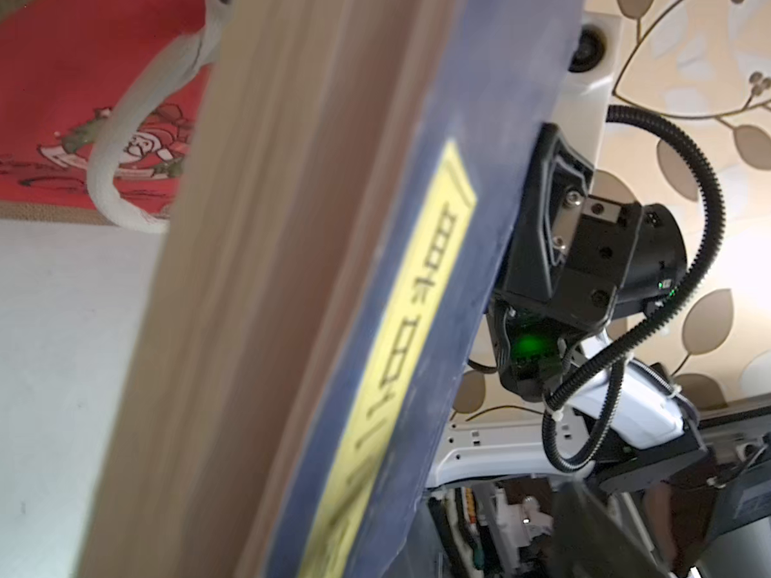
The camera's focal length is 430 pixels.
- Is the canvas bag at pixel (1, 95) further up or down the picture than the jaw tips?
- up
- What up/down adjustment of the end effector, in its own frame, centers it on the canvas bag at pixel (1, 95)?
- up 6.1 cm
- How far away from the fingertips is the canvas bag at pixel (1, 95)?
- around 24.5 cm
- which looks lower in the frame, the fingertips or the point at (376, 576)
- the point at (376, 576)
